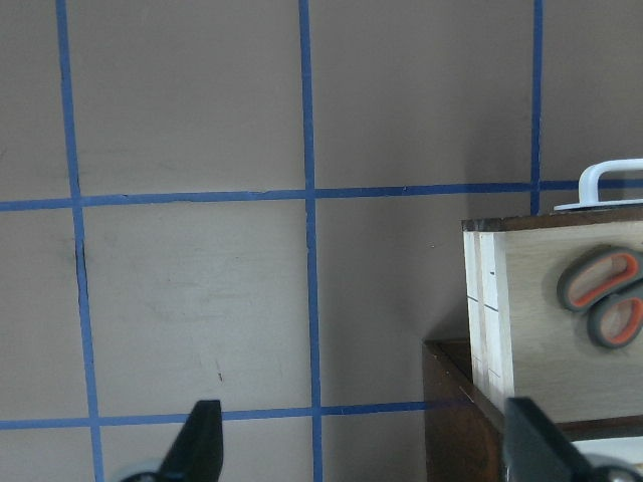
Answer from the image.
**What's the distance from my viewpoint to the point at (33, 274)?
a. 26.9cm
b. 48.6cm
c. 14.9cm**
b.

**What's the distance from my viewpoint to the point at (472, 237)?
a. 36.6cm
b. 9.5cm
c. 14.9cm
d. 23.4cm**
a.

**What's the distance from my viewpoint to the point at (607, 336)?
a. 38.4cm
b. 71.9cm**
a.

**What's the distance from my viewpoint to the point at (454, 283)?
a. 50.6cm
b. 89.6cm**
a.

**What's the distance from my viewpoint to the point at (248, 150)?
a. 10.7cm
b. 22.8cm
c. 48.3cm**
c.

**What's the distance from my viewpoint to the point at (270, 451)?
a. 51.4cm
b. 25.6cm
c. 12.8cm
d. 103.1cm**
a.

